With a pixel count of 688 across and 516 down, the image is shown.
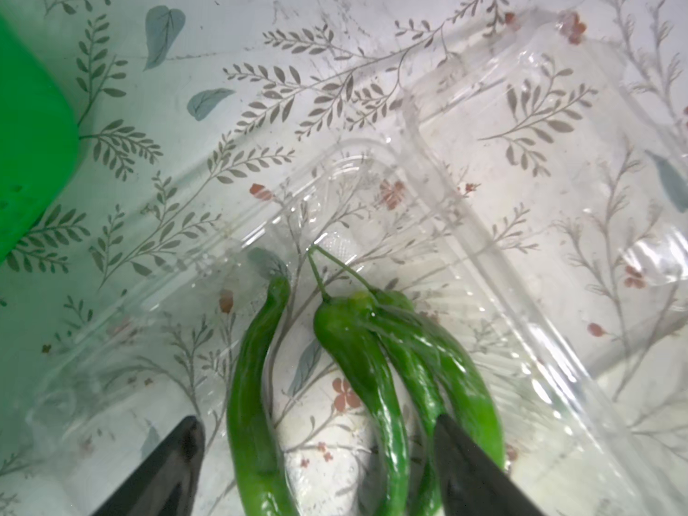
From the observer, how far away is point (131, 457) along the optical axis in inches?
5.07

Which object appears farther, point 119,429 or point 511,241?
point 511,241

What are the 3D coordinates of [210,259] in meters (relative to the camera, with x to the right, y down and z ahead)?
(-0.062, 0.000, 0.139)

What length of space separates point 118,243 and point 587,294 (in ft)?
0.740

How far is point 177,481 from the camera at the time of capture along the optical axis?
7.7cm

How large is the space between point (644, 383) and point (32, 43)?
33.1 centimetres

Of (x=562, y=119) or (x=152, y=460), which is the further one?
(x=562, y=119)

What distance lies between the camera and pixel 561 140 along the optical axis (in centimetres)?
17.0

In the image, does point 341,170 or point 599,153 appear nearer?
point 341,170

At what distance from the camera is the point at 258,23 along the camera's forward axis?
0.149 meters

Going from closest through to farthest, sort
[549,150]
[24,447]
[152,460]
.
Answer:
[152,460] < [24,447] < [549,150]

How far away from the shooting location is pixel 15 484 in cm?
12.1

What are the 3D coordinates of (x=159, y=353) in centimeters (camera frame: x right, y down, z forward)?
(-8.3, 4.0, 13.3)

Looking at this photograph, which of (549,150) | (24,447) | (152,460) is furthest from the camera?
(549,150)

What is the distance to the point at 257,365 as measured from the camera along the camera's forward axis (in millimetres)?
133

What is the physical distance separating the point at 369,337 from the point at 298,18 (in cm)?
14.7

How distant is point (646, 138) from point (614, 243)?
0.056m

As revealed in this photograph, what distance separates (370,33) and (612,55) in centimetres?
12.9

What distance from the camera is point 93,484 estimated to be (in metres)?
0.126

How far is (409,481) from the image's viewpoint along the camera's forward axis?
145 millimetres

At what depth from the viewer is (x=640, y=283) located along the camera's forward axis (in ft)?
0.561

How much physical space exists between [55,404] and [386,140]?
0.617 ft

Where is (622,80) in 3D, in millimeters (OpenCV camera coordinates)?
(144, -87, 177)
